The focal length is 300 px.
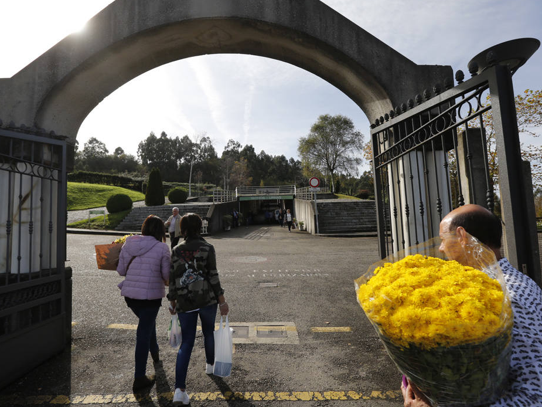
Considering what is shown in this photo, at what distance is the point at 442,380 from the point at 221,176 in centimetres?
7024

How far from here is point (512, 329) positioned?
3.73 feet

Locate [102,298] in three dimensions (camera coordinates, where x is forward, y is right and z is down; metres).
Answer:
(5.98, -3.33, 1.88)

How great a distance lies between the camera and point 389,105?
418cm

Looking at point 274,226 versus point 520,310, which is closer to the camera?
point 520,310

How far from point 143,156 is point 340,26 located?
7915cm

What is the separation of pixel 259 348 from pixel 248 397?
97 cm

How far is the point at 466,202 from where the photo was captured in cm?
320

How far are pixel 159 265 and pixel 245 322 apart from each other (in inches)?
81.3

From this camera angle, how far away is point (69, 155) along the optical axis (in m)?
4.30

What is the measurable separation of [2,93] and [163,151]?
75.2m

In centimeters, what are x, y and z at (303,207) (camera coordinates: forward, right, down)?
(2469, 271, 32)

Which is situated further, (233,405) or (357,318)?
(357,318)

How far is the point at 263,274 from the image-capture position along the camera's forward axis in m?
7.98

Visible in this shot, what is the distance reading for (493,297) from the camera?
1.07 metres

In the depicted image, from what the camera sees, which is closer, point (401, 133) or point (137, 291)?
point (137, 291)

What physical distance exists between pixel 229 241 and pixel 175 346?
41.2ft

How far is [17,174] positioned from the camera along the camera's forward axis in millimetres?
3991

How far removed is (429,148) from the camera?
389 cm

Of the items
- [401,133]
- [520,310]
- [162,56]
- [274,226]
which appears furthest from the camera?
[274,226]

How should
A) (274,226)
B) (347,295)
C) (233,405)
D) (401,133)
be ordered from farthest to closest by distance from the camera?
(274,226) → (347,295) → (401,133) → (233,405)

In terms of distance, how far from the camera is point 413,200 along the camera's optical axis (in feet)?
11.3

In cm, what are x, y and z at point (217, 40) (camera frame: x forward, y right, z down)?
(453, -81, -246)
